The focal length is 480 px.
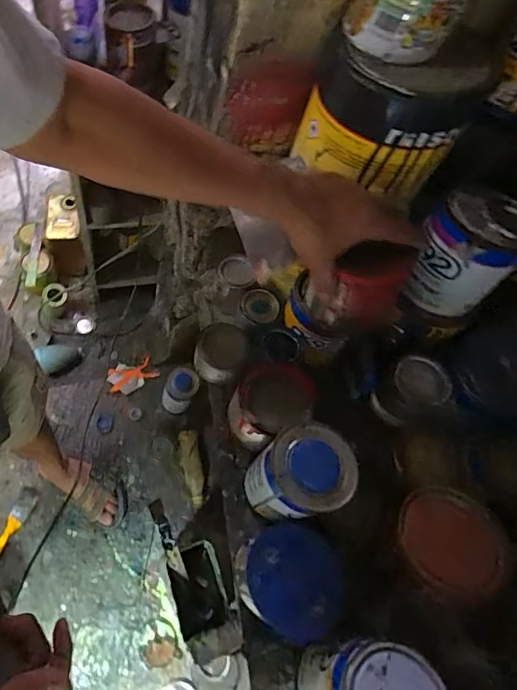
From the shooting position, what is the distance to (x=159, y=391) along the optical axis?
138.3cm

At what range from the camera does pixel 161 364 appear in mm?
1416

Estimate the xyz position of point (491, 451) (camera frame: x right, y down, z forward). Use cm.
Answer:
(25.4, 11.3, 66.2)

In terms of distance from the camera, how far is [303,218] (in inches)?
18.42

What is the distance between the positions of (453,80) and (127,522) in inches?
46.17

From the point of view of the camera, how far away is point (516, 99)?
0.602 m

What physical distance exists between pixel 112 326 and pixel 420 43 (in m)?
1.188

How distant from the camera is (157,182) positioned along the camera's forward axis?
41.8 cm

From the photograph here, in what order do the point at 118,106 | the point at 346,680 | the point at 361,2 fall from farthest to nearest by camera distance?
the point at 346,680 → the point at 361,2 → the point at 118,106

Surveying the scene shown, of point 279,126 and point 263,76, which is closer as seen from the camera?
point 263,76

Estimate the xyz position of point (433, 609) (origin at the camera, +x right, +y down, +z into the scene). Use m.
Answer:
(0.190, 0.308, 0.693)

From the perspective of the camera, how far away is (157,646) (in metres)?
1.180

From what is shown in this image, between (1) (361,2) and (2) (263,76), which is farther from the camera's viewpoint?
(2) (263,76)

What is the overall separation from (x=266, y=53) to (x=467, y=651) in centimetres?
73.0

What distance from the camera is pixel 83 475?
1.196m

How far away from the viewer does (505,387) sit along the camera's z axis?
0.668m

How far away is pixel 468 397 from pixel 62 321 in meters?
1.174

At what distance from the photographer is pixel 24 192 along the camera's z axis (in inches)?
62.13

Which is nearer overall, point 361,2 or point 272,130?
point 361,2

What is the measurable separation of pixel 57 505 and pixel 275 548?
870 millimetres

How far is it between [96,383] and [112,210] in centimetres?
52.6

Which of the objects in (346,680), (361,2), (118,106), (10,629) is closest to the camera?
(118,106)

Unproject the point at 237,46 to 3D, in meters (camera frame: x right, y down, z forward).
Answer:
(-0.027, -0.337, 0.498)
